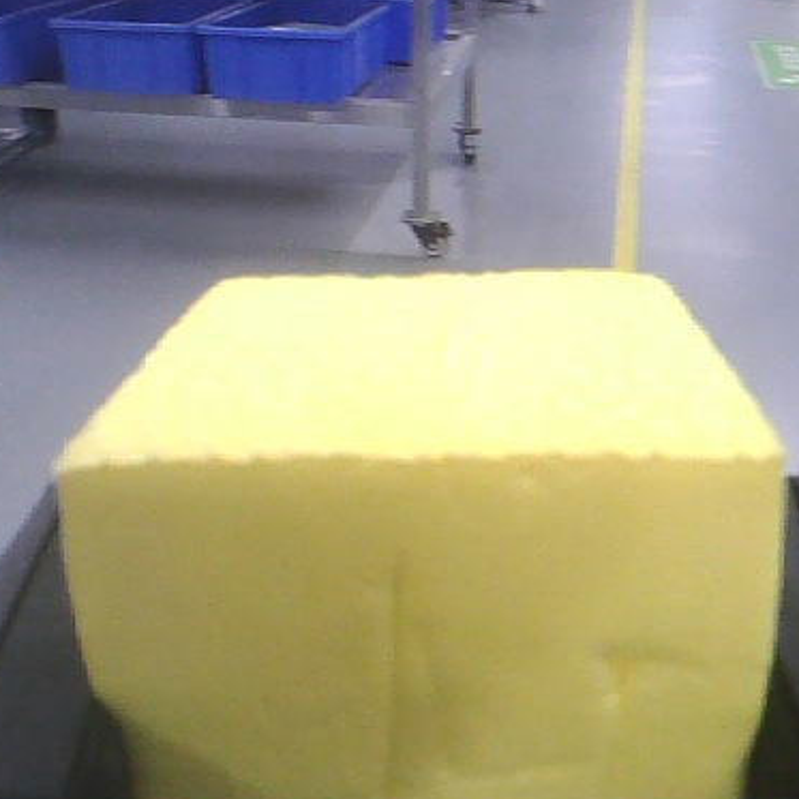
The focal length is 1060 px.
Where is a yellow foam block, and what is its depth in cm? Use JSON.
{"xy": [429, 493], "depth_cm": 7.6}
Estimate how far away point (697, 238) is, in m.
2.617
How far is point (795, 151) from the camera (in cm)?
319.7
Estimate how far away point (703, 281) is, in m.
2.413
